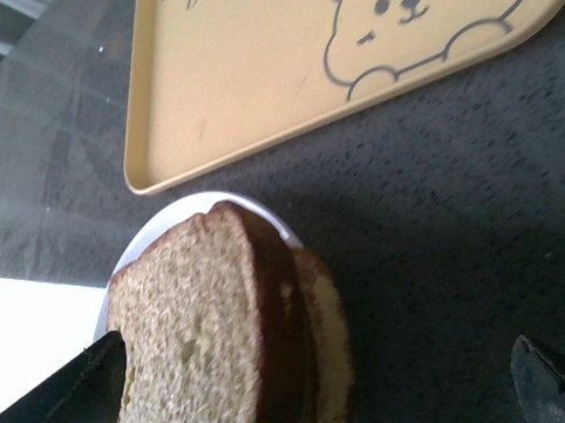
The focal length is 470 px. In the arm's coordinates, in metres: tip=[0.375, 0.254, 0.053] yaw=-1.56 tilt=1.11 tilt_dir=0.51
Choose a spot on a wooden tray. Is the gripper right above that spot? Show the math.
Wooden tray: at (260, 48)
Where the gripper would land: (494, 380)
Gap right in the picture ≈ -0.102 m
Gap up in the picture ≈ 0.203 m
Picture right, in the arm's axes = (cos(yaw), sin(yaw)) = (cos(-1.56), sin(-1.56)) = (0.011, -1.000)
Picture up, in the arm's axes = (-sin(yaw), cos(yaw)) = (1.000, 0.011)
Move = gap right * picture right + gap up * picture up = -0.102 * (0.011, -1.000) + 0.203 * (1.000, 0.011) = (0.202, 0.104) m
Target = tip + move = (0.375, 0.254) + (0.202, 0.104) = (0.577, 0.358) m
Length of the move = sqrt(0.202^2 + 0.104^2) = 0.227 m
Lined up (within 0.02 m)? 0.227 >= 0.02, so no
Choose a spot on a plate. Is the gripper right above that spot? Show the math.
Plate: at (167, 216)
Where the gripper would land: (494, 380)
Gap right in the picture ≈ -0.160 m
Gap up in the picture ≈ 0.100 m
Picture right, in the arm's axes = (cos(yaw), sin(yaw)) = (cos(-1.56), sin(-1.56)) = (0.011, -1.000)
Picture up, in the arm's axes = (-sin(yaw), cos(yaw)) = (1.000, 0.011)
Move = gap right * picture right + gap up * picture up = -0.160 * (0.011, -1.000) + 0.100 * (1.000, 0.011) = (0.098, 0.161) m
Target = tip + move = (0.375, 0.254) + (0.098, 0.161) = (0.473, 0.415) m
Length of the move = sqrt(0.098^2 + 0.161^2) = 0.188 m
Lined up (within 0.02 m)? 0.188 >= 0.02, so no
